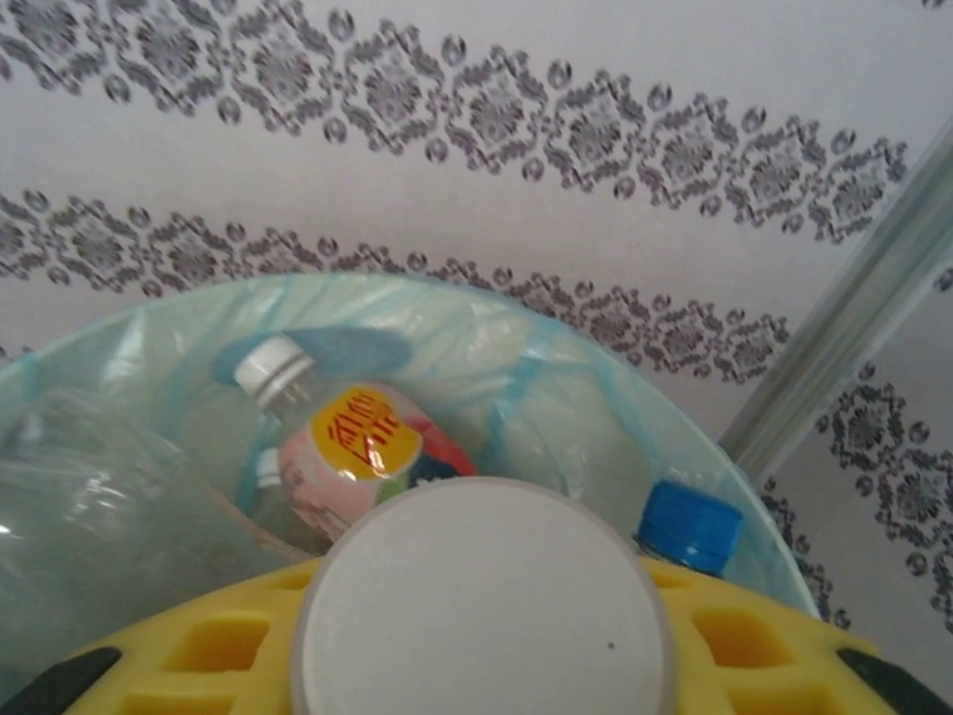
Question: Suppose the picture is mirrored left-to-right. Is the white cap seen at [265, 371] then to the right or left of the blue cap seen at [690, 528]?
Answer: right

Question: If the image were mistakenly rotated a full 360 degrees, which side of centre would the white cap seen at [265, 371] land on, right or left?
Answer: left

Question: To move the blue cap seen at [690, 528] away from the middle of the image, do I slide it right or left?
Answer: right

